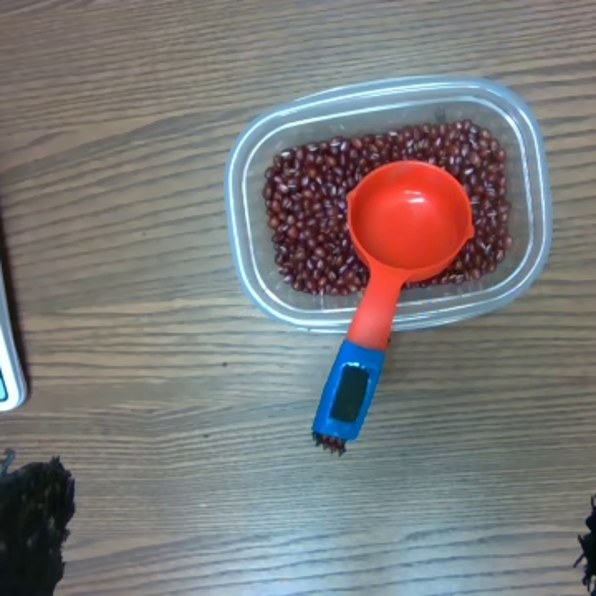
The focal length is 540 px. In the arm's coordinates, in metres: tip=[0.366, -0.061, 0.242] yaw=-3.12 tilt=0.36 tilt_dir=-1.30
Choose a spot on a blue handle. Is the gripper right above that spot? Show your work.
Blue handle: pixel (348, 394)
Going straight down, the gripper lands at: (371, 340)
Gap right in the image ≈ -0.011 m
Gap up in the image ≈ -0.025 m
Image right, in the arm's axes = (cos(yaw), sin(yaw)) = (cos(-3.12), sin(-3.12)) = (-1.000, -0.022)
Image up, in the arm's axes = (-sin(yaw), cos(yaw)) = (0.022, -1.000)
Move = gap right · image right + gap up · image up = -0.011 · (-1.000, -0.022) + (-0.025) · (0.022, -1.000) = (0.010, 0.025) m
New position = tip + move = (0.366, -0.061) + (0.010, 0.025) = (0.376, -0.036) m
Distance to move = √(0.010² + 0.025²) = 0.027 m
Lined up (within 0.02 m)? 0.027 ≥ 0.02, so no
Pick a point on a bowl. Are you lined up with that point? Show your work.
Bowl: pixel (378, 106)
Going straight down, the gripper lands at: (371, 340)
Gap right in the image ≈ 0.001 m
Gap up in the image ≈ 0.115 m
Image right, in the arm's axes = (cos(yaw), sin(yaw)) = (cos(-3.12), sin(-3.12)) = (-1.000, -0.022)
Image up, in the arm's axes = (-sin(yaw), cos(yaw)) = (0.022, -1.000)
Move = gap right · image right + gap up · image up = 0.001 · (-1.000, -0.022) + 0.115 · (0.022, -1.000) = (0.002, -0.115) m
New position = tip + move = (0.366, -0.061) + (0.002, -0.115) = (0.368, -0.176) m
Distance to move = √(0.002² + (-0.115)²) = 0.115 m
Lined up (within 0.02 m)? 0.115 ≥ 0.02, so no
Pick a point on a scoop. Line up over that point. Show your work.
Scoop: pixel (411, 207)
Going straight down, the gripper lands at: (371, 340)
Gap right in the image ≈ 0.019 m
Gap up in the image ≈ 0.067 m
Image right, in the arm's axes = (cos(yaw), sin(yaw)) = (cos(-3.12), sin(-3.12)) = (-1.000, -0.022)
Image up, in the arm's axes = (-sin(yaw), cos(yaw)) = (0.022, -1.000)
Move = gap right · image right + gap up · image up = 0.019 · (-1.000, -0.022) + 0.067 · (0.022, -1.000) = (-0.018, -0.067) m
New position = tip + move = (0.366, -0.061) + (-0.018, -0.067) = (0.348, -0.128) m
Distance to move = √((-0.018)² + (-0.067)²) = 0.069 m
Lined up to begin with (within 0.02 m)? 0.069 ≥ 0.02, so no
